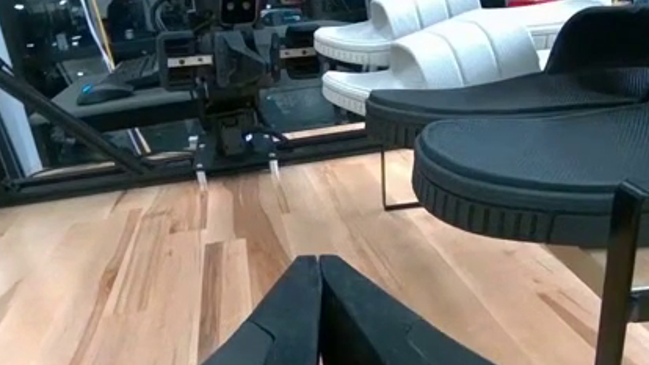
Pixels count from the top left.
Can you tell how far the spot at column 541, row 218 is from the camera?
Estimated at 239 mm.

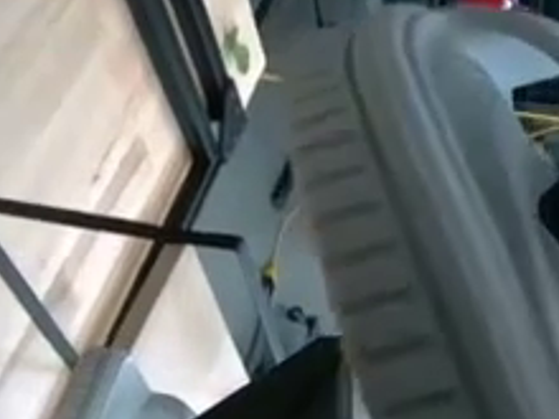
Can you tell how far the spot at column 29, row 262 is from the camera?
Estimated at 619 mm.

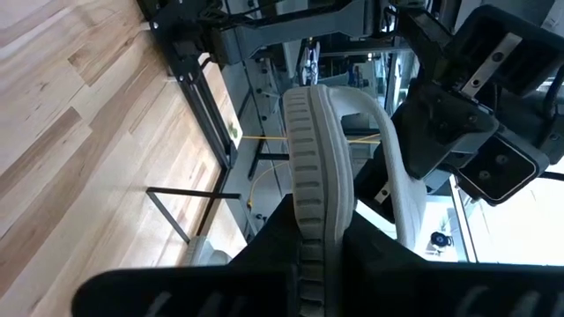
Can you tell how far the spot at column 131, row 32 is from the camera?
Estimated at 474 mm.

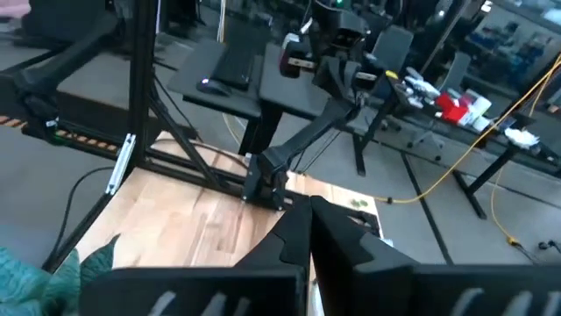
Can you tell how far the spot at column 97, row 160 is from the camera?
Estimated at 758 mm.

